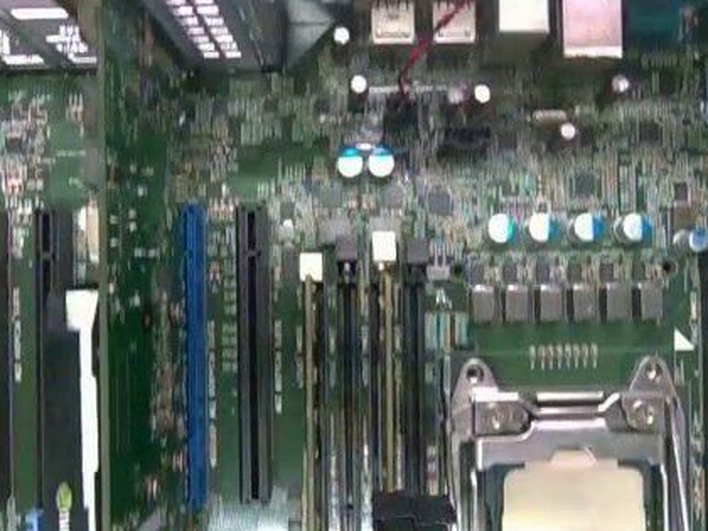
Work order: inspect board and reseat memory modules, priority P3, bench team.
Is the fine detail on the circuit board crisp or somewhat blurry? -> The fine detail is somewhat blurry, so the small markings are hard to read.
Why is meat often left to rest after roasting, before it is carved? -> Resting helps the meat keep more of its juices when it is cut.
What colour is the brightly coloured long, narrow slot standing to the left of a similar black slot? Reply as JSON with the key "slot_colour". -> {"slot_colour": "blue"}
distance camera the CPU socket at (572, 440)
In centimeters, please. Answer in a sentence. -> The camera is separated from the CPU socket at (572, 440) by 20.1 centimeters.
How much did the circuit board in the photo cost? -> Can't tell from the photo
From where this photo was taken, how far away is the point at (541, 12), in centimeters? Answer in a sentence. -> The camera depth at the point at (541, 12) is 18.2 centimeters.
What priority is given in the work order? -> Priority P3
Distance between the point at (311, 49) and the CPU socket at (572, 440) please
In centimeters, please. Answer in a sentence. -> The 3D distance between the point at (311, 49) and the CPU socket at (572, 440) comes to 14.5 centimeters.
